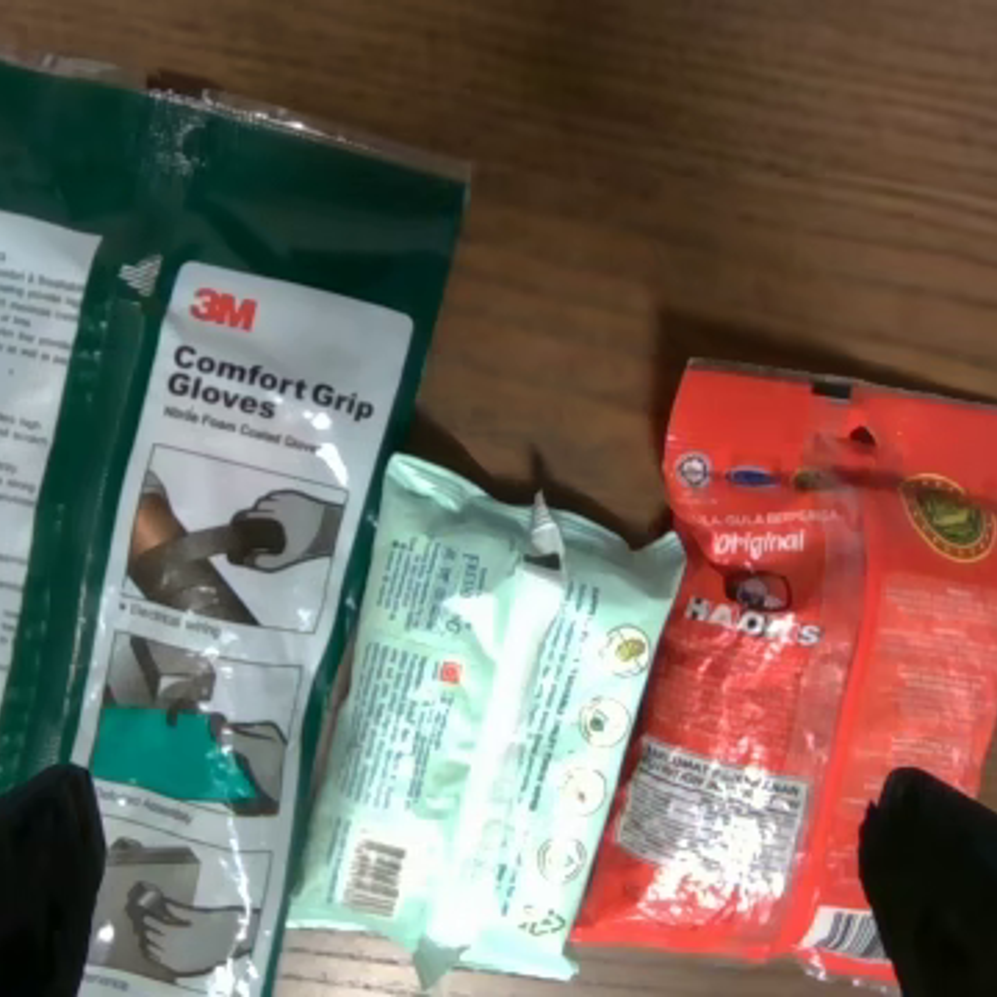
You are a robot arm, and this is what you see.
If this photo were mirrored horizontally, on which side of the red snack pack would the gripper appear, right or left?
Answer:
right
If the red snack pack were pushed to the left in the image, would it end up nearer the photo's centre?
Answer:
yes
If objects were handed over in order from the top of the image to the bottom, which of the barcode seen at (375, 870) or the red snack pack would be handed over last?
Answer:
the barcode
